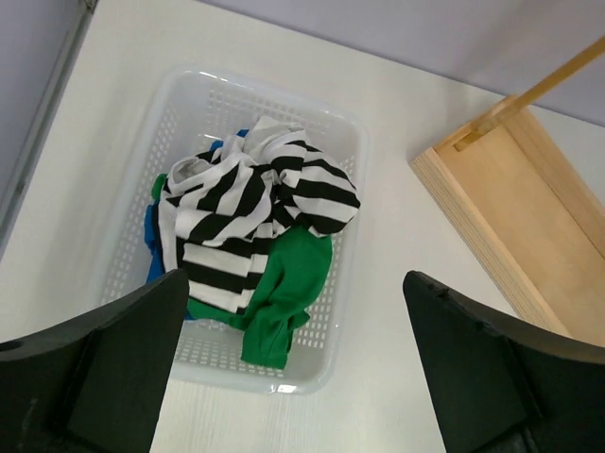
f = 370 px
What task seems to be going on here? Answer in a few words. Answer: Picking cloth items from a basket
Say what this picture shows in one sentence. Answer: A gripper's two dark fingers point toward a white plastic basket of crumpled fabric on a pale table, with a wooden box off to the right.
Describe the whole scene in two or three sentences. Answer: A white perforated basket sits on a pale tabletop and holds crumpled black-and-white striped, green and blue cloth. To its right is a shallow light wooden box or tray with a raised wooden bar at one end. Two dark gripper fingers reach in from the lower corners of the view.
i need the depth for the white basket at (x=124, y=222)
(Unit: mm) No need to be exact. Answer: 388
